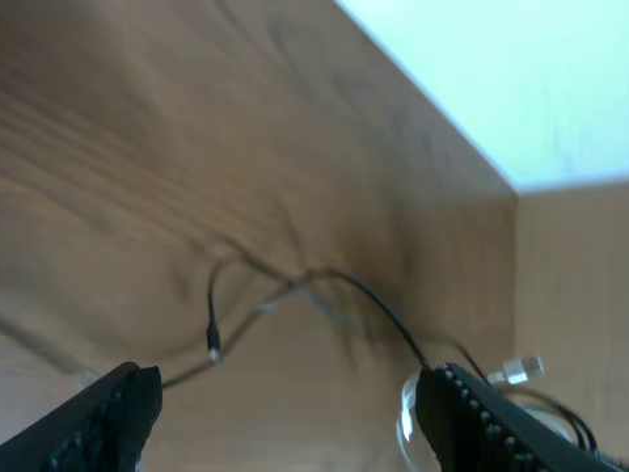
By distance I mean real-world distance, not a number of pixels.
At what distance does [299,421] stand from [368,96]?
0.395m

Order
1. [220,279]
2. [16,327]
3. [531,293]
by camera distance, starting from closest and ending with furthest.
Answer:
[16,327], [220,279], [531,293]

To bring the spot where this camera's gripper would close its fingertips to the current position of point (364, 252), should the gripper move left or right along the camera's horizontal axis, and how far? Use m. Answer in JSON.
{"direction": "right", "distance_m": 0.067}

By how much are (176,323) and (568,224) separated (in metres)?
0.888

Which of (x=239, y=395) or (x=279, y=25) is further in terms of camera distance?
(x=279, y=25)

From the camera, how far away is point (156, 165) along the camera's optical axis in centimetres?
31.8

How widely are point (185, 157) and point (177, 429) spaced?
0.213m

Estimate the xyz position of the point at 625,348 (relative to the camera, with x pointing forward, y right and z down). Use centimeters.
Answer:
(82.7, 58.5, 21.1)

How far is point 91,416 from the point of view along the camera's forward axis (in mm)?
69

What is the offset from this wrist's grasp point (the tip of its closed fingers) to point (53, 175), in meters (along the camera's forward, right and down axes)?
(0.167, -0.161, -0.073)

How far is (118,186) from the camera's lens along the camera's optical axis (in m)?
0.294

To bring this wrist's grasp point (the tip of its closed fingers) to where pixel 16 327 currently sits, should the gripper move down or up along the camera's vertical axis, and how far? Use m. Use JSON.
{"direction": "down", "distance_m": 0.021}

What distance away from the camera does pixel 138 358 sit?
299 mm

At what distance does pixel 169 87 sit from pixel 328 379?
331 mm

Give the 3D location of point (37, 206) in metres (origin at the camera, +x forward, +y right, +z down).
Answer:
(0.254, -0.172, -0.018)

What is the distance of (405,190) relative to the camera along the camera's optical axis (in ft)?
2.032

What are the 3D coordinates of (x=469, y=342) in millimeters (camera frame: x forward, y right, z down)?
(765, 272, 188)

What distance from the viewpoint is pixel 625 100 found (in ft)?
2.326

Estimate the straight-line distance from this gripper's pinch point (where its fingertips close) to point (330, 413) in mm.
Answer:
402

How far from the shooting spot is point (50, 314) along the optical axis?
257mm

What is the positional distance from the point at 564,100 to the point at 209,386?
0.702 m

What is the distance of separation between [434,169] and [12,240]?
596 millimetres

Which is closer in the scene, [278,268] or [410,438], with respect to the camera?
[278,268]

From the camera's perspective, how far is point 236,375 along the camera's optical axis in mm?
368

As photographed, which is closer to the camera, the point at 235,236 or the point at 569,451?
the point at 569,451

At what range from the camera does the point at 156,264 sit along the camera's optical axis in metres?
0.315

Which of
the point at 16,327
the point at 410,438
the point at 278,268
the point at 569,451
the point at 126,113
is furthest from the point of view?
the point at 410,438
